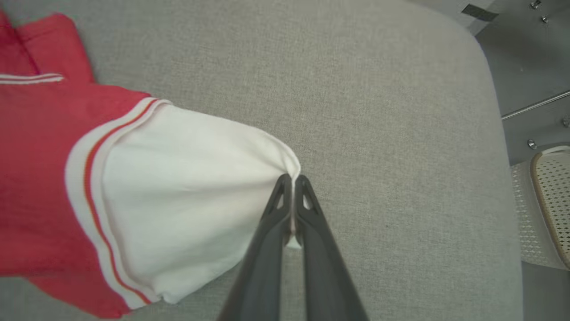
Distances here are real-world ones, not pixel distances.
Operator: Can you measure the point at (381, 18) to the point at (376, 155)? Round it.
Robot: 18 centimetres
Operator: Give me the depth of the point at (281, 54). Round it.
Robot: 22 centimetres
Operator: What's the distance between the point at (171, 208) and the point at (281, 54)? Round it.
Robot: 17 centimetres
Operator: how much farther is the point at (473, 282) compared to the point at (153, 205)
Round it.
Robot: 5 centimetres
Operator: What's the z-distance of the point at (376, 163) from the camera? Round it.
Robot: 20 centimetres
